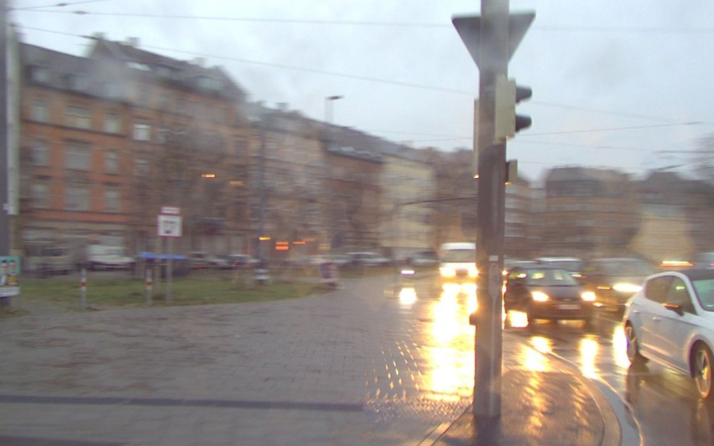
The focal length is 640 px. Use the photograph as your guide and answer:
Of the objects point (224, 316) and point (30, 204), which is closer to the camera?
point (224, 316)

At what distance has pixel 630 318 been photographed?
415 inches

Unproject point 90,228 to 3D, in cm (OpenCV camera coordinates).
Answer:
(-2490, 43, 5726)

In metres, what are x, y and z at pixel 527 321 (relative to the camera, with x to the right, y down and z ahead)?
(4.30, 2.43, 16.62)

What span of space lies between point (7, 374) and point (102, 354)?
5.36 ft

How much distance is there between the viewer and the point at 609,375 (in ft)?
29.2

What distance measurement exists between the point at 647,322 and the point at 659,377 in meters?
1.08

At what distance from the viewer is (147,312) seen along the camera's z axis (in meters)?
14.2

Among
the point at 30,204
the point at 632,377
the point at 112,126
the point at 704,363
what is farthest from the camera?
the point at 112,126

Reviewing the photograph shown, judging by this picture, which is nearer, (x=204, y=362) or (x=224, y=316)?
(x=204, y=362)

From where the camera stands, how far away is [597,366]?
32.2 feet

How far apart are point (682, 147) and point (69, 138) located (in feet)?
157

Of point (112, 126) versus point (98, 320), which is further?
point (112, 126)

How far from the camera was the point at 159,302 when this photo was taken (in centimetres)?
1736

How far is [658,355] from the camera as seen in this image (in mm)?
9255

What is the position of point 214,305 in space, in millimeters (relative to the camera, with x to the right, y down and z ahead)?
(-3801, 2093, 16488)

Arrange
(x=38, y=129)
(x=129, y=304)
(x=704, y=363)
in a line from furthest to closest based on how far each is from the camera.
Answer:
(x=38, y=129) → (x=129, y=304) → (x=704, y=363)

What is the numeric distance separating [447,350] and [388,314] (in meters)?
6.04

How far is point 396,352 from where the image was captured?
9816 mm

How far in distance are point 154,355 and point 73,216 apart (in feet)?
173

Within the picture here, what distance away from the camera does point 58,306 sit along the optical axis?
49.8 feet

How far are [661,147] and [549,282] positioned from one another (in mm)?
19499

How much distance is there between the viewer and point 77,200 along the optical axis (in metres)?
56.4
